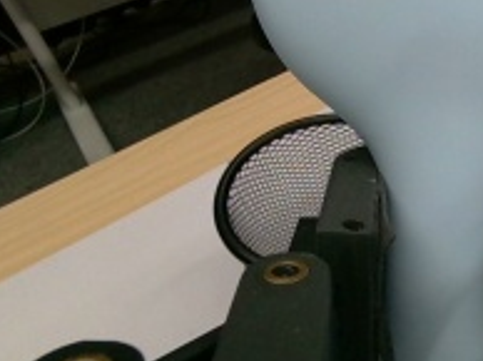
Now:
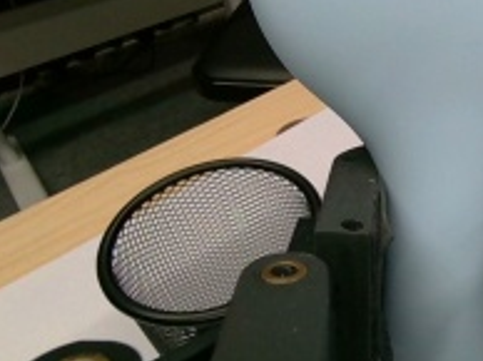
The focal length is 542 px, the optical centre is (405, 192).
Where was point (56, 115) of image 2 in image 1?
[114, 62]
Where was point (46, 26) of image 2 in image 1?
out of view
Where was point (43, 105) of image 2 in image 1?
[102, 52]
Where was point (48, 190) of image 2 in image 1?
[109, 136]
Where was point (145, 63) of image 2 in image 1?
[198, 12]
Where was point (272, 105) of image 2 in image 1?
hidden
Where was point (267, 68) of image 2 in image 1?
hidden
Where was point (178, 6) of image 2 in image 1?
out of view
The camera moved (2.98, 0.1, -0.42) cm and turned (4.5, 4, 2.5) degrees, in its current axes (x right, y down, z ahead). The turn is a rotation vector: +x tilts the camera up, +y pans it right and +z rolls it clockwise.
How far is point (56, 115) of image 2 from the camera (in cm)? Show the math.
In image 1: (114, 62)
Lens distortion: small
Without the rotation = (114, 62) rotated by (-4.5, -4, -2.5) degrees = (63, 116)
Disparity in x = 63 - 56 = 7 px, too small to triangulate
Depth by eye ~ 167.4 cm
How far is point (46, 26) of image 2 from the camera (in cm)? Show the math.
In image 1: out of view, so can't triangulate
Depth by eye ~ 138.7 cm
